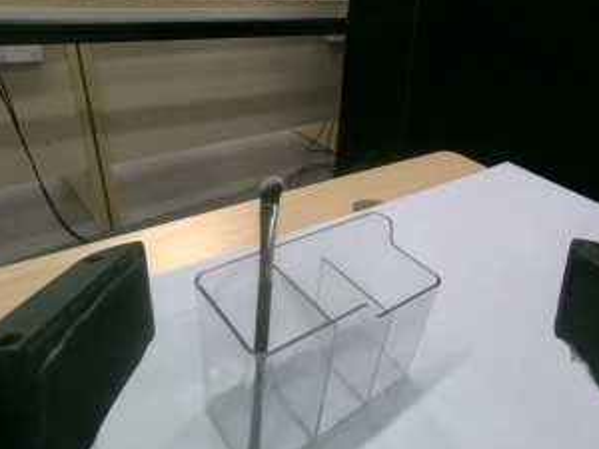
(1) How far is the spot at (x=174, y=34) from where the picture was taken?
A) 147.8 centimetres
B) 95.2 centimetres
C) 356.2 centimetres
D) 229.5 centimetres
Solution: B
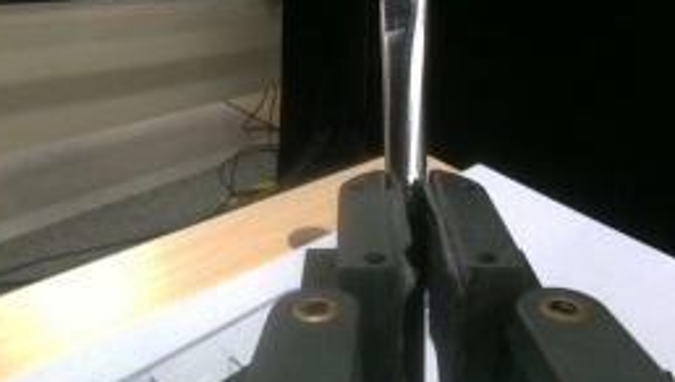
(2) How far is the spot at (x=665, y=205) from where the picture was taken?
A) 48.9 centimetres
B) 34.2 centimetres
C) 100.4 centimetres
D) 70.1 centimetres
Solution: C
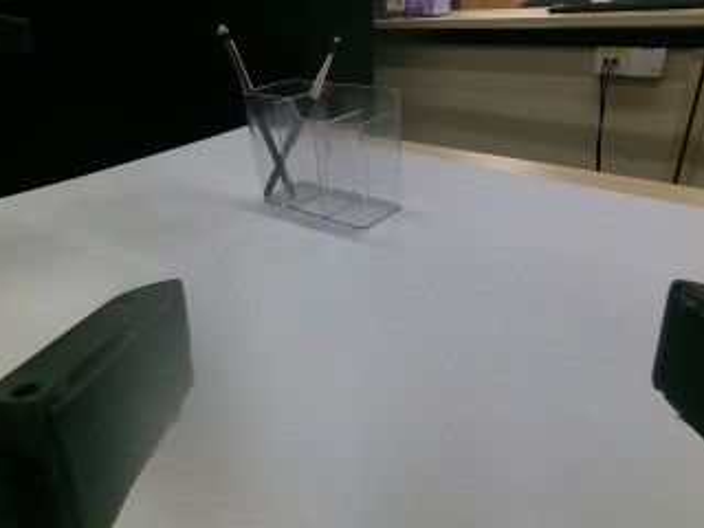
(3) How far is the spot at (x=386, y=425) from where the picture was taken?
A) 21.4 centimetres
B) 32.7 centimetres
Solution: A
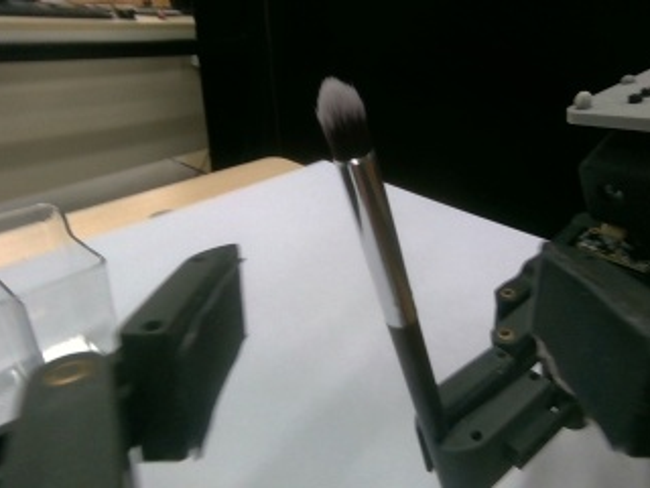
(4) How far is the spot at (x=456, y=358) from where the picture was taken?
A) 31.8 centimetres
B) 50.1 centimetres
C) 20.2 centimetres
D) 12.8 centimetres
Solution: A
